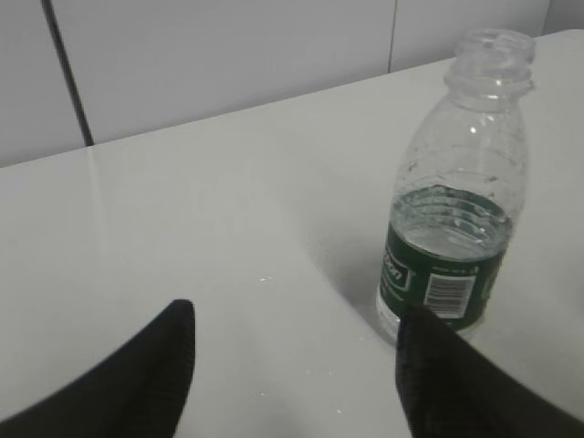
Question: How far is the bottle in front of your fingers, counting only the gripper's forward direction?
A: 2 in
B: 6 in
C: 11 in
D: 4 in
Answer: D

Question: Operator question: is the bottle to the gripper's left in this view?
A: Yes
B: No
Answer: B

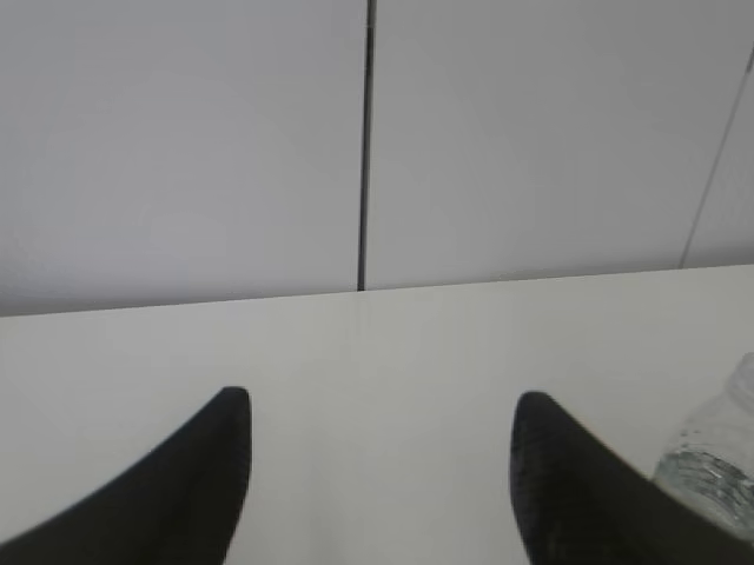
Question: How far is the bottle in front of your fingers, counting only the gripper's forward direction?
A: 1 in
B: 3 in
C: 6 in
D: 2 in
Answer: C

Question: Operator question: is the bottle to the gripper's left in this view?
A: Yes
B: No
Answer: B

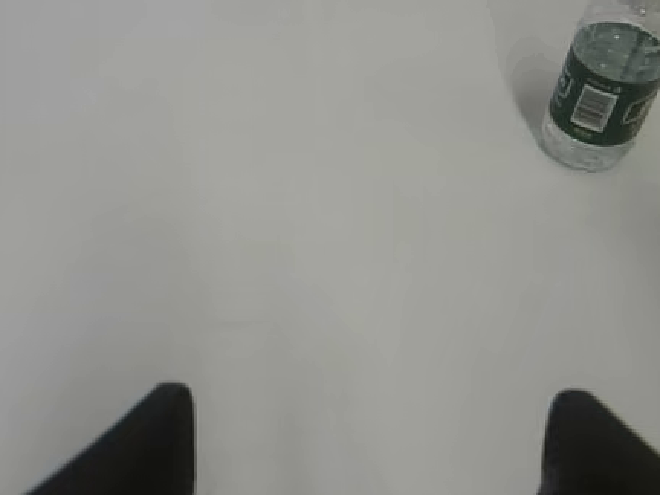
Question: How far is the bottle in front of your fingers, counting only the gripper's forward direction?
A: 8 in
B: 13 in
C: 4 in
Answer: B

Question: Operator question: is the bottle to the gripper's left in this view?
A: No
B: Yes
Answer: A

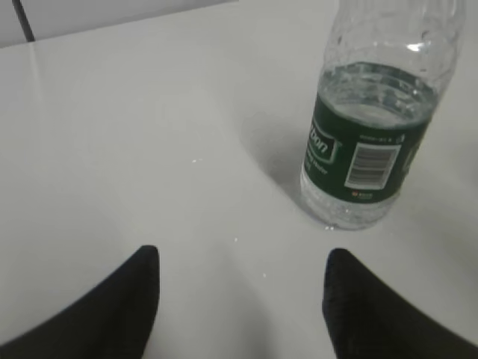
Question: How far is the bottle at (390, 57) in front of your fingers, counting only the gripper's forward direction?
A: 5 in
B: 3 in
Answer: B

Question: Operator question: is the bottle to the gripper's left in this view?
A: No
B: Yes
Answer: A

